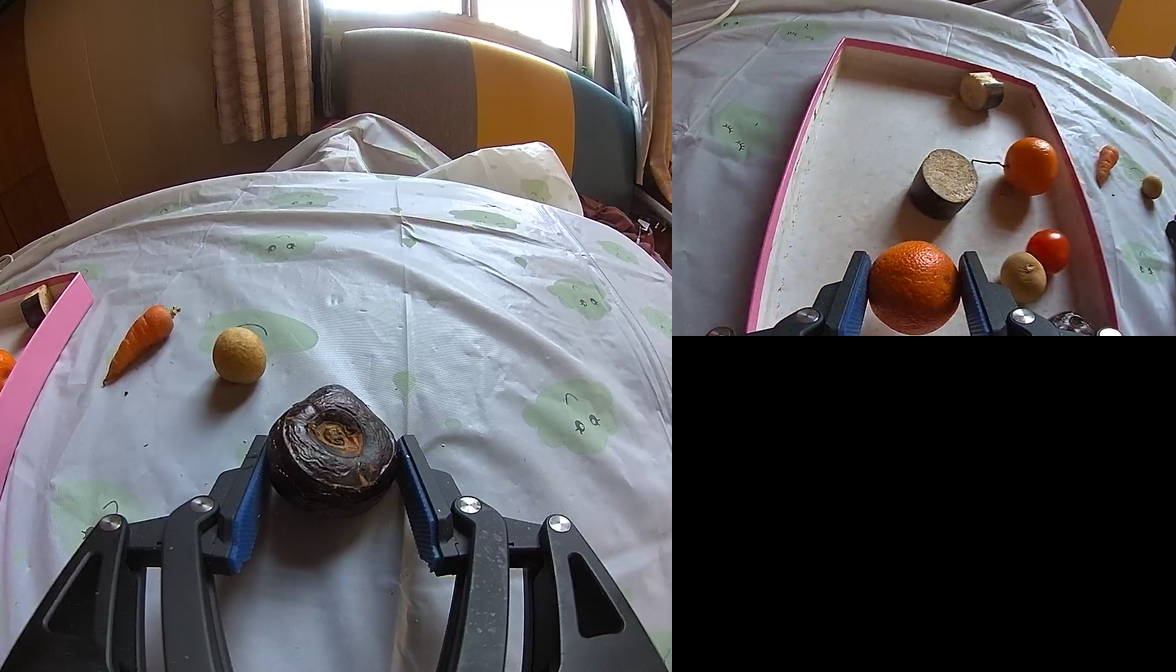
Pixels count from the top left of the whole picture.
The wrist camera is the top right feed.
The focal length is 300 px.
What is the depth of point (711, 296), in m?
0.122
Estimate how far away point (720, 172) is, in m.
0.165
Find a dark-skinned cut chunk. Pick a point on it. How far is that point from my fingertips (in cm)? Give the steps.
Where the fingertips would meet: pixel (913, 256), depth ≈ 13.1 cm
Dark-skinned cut chunk: pixel (944, 189), depth ≈ 16.1 cm
Ahead = object depth - fingertip depth = 16.1 - 13.1 = 3.0 cm
Right of the fingertips ≈ 1.6 cm
Down from the fingertips ≈ -2.9 cm
Distance = √(ahead² + right² + down²) = √(3.0² + 1.6² + (-2.9)²) = 4.5 cm
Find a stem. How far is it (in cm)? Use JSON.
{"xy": [989, 162], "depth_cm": 21.8}
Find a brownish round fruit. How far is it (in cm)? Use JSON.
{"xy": [1023, 276], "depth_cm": 14.4}
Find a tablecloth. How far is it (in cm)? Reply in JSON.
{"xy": [692, 112], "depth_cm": 18.8}
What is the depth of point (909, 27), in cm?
31.7
